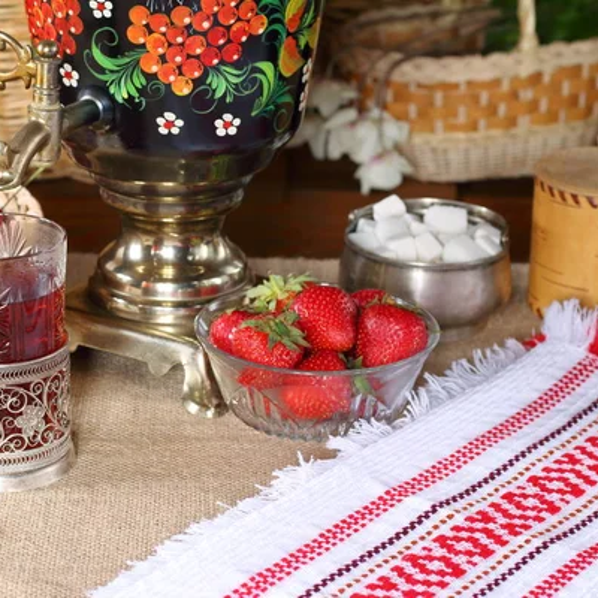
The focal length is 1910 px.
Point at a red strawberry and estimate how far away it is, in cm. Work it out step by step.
Location: (389, 335)
Edges: (358, 343), (425, 326)
Apparent span = sqrt((425 - 358)**2 + (343 - 326)**2) = 69 px
Physical span ~ 3.5 cm
Distance = focal length * physical span / apparent span = 1910 * 3.5 / 69 = 96.9 cm
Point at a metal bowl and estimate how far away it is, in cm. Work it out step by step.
Location: (435, 280)
Edges: (343, 256), (510, 290)
Apparent span = sqrt((510 - 343)**2 + (290 - 256)**2) = 170 px
Physical span ~ 9.7 cm
Distance = focal length * physical span / apparent span = 1910 * 9.7 / 170 = 109.0 cm
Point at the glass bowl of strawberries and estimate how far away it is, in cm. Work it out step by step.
Location: (316, 356)
Edges: (205, 350), (426, 356)
Apparent span = sqrt((426 - 205)**2 + (356 - 350)**2) = 221 px
Physical span ~ 11.2 cm
Distance = focal length * physical span / apparent span = 1910 * 11.2 / 221 = 96.8 cm
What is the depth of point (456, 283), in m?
1.08
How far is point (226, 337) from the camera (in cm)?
97.1
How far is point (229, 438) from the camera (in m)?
0.99
